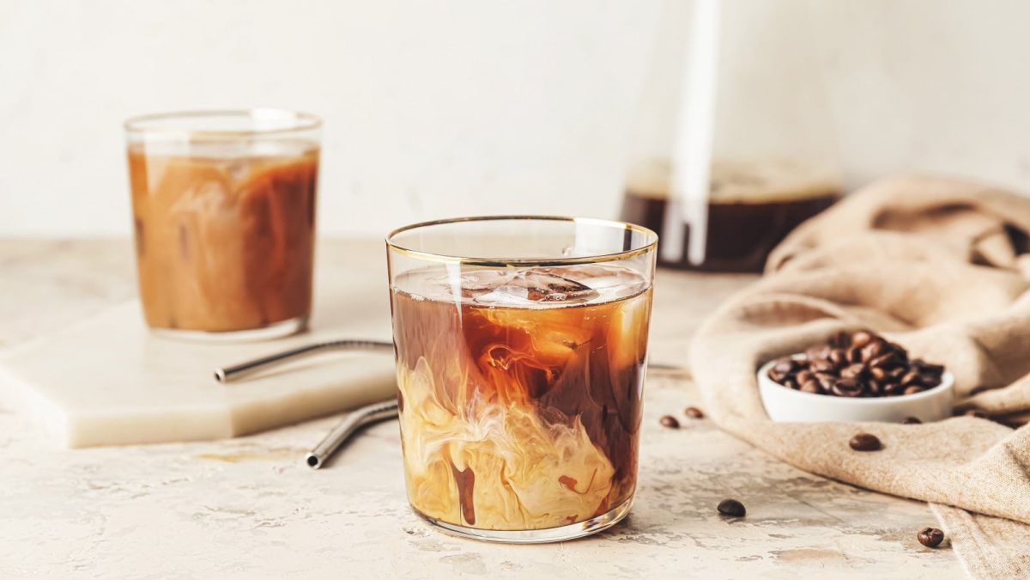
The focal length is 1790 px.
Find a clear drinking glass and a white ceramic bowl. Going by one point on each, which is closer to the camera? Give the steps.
Clear drinking glass: at (519, 371), depth ≈ 56.1 cm
White ceramic bowl: at (853, 406), depth ≈ 66.6 cm
Depths: 56.1 < 66.6
Closer to the camera: clear drinking glass
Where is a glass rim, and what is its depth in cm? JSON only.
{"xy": [524, 260], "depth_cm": 54.6}
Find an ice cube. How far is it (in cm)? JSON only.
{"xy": [536, 290], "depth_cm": 56.3}
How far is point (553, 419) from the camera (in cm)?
56.4
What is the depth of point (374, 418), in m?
0.693
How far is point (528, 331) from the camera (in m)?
0.559
